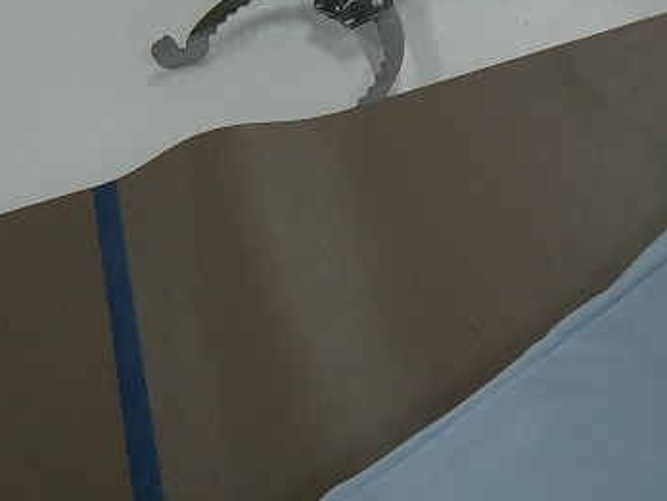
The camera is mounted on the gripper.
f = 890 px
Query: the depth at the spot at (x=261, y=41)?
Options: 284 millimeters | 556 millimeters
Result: 556 millimeters
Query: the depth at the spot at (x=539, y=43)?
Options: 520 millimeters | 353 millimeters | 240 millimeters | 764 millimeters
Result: 520 millimeters
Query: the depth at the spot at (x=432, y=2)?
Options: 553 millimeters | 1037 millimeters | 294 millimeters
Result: 553 millimeters
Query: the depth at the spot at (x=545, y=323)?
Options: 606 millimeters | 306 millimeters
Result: 306 millimeters
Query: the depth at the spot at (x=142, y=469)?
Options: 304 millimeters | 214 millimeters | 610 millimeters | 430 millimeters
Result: 304 millimeters
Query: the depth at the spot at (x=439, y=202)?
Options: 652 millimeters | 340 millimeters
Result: 340 millimeters
